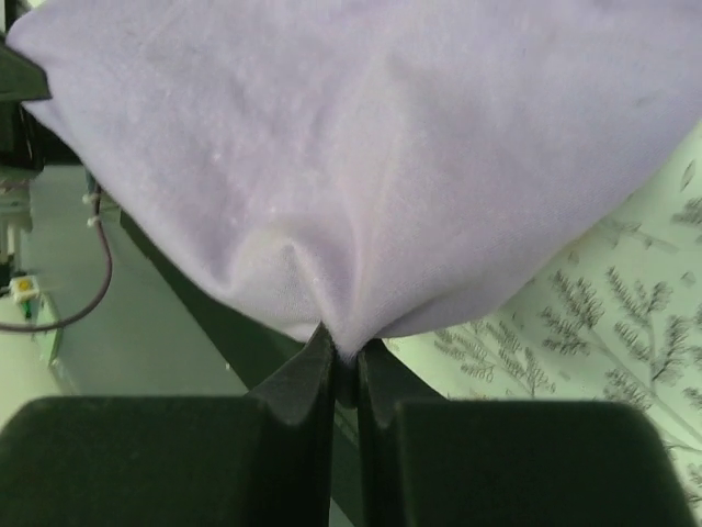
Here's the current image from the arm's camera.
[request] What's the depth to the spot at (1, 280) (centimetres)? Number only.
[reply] 80
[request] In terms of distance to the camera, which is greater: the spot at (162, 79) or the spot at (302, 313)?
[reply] spot at (162, 79)
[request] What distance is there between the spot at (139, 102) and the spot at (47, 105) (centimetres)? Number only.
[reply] 4
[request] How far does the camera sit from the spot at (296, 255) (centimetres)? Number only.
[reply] 14
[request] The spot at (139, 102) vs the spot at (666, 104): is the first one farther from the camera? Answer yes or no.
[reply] yes
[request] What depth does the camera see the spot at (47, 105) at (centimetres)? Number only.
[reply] 19
